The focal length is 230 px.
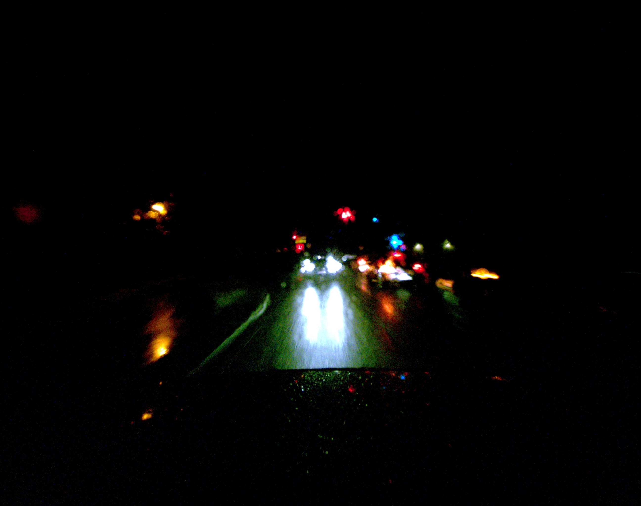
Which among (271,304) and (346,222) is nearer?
(271,304)

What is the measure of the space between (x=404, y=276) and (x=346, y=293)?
8.08 ft

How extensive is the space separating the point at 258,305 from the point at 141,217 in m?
85.6

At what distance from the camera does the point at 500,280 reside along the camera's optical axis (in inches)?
126

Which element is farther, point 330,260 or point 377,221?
point 377,221

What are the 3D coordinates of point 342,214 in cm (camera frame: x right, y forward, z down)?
(247, 2650, -482)

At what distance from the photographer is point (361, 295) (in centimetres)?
874

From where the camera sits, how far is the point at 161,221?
73612mm

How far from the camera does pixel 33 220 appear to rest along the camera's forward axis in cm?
1913

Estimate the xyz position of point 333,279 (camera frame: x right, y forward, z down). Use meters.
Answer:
(0.73, 14.29, 1.54)

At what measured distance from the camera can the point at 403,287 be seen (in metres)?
9.04

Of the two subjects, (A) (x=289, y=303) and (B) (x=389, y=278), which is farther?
(B) (x=389, y=278)

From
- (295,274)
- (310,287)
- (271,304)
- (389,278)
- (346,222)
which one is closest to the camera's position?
(271,304)

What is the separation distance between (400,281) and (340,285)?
339cm

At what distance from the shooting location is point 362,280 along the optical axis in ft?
44.5

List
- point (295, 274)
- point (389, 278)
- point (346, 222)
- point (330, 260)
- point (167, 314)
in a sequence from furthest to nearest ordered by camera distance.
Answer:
point (346, 222) → point (295, 274) → point (330, 260) → point (389, 278) → point (167, 314)

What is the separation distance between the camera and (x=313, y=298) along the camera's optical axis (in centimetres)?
861

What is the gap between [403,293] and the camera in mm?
8992

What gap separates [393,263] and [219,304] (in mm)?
6668

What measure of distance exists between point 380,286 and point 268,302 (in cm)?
468

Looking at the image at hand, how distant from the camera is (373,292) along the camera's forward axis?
9217 mm

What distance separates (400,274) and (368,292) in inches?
57.5

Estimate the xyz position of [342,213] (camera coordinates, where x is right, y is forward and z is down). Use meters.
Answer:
(2.50, 26.53, -4.99)
